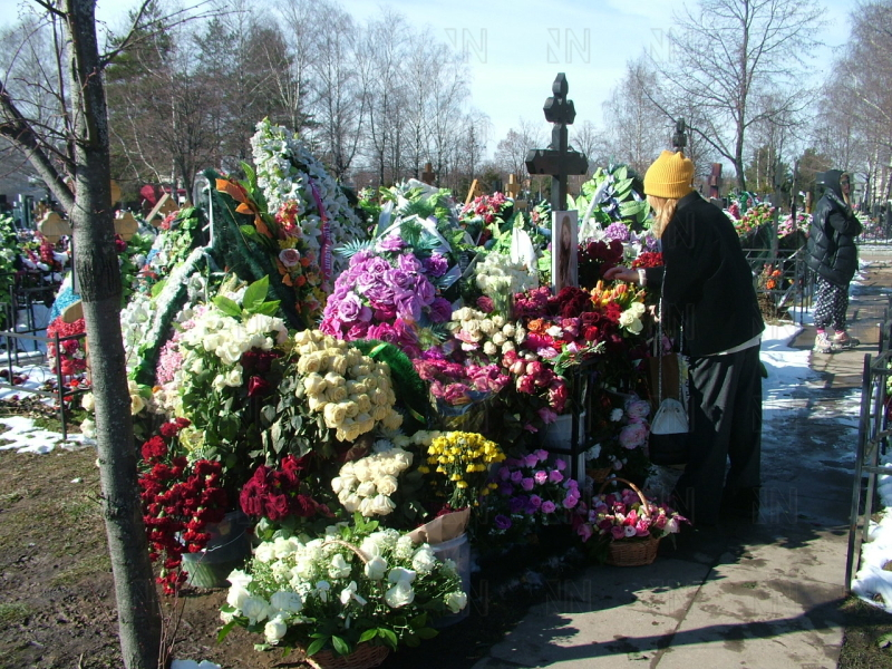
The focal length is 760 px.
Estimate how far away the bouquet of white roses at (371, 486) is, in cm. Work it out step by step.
Edge pixels: (339, 502), (411, 453)
Actual size ~ 35.8 cm
Size in the image = sqrt((411 - 339)**2 + (502 - 453)**2) = 87 px
Depth = focal length * actual size / size in the image = 760 * 35.8 / 87 = 312.7 cm
